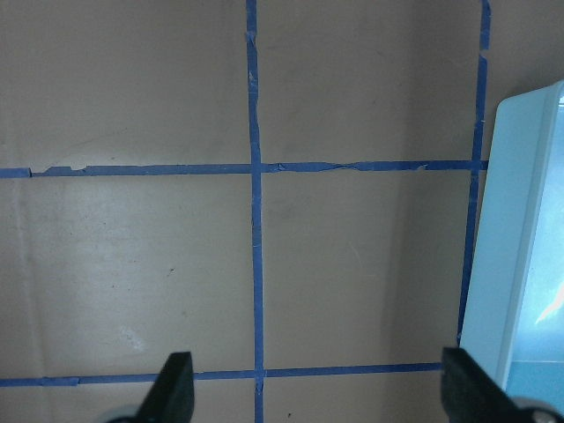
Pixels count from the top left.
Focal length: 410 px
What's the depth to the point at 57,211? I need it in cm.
42.8 centimetres or so.
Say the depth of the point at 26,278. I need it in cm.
Depth: 44.1 centimetres.
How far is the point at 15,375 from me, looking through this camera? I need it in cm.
46.2 centimetres.
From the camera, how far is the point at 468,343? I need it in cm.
The camera is 46.0 centimetres from the point at 468,343.
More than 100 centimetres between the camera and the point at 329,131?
No.
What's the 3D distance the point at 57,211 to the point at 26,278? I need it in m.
About 0.085 metres.
